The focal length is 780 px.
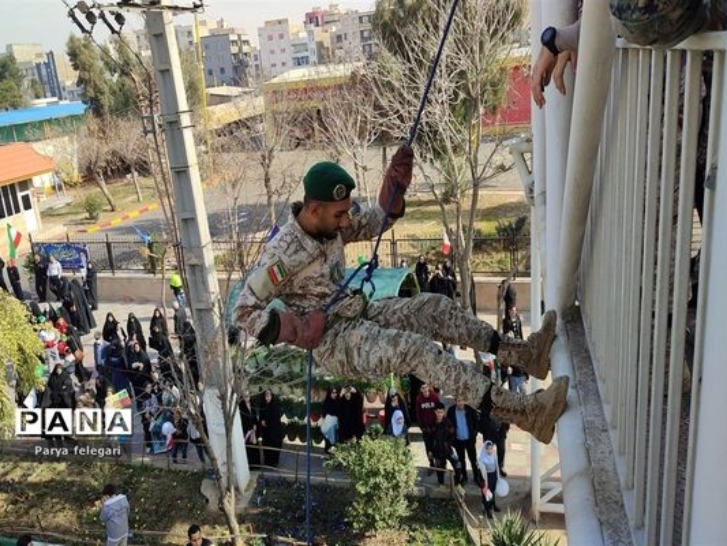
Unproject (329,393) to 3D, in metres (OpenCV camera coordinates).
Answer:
(-0.46, 1.63, 10.50)

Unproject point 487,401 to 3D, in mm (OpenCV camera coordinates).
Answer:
(532, 553, 3341)

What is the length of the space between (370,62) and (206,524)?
1170cm

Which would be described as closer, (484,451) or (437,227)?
(484,451)

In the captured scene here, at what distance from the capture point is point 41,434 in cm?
1176

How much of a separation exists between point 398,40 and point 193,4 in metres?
11.3

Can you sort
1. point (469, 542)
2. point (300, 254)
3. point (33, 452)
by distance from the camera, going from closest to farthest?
point (300, 254), point (469, 542), point (33, 452)

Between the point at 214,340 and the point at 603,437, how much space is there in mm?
6941

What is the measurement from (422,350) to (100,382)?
30.2ft

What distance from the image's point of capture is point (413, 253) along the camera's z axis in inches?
728

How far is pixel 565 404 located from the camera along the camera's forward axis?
300 cm

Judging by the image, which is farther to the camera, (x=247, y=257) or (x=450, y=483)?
(x=247, y=257)

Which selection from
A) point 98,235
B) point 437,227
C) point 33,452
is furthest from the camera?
point 98,235

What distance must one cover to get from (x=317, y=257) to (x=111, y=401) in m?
8.92

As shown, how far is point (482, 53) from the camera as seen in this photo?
13392 mm

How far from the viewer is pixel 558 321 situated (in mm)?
3558

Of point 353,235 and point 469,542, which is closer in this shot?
point 353,235

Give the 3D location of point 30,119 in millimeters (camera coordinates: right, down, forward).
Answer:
(-20341, -9380, 47069)

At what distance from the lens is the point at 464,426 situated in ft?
31.5

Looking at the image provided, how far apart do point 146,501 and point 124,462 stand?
115cm

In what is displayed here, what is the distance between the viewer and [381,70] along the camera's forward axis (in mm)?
16822

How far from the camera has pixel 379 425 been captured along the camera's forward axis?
10.8 m

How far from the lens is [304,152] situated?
25.4m
